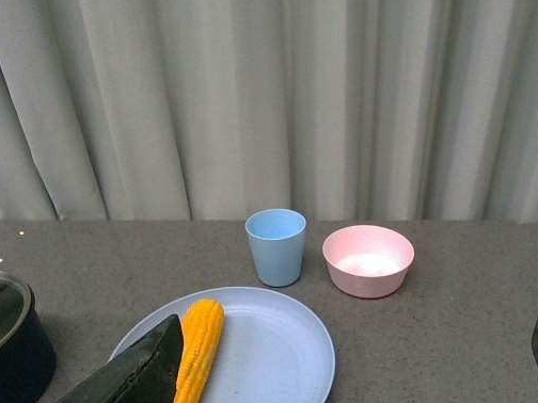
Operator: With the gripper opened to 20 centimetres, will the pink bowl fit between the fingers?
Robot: Yes
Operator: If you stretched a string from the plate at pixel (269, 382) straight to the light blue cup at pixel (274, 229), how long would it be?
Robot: Roughly 21.8 centimetres
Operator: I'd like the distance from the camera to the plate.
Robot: Roughly 42.3 centimetres
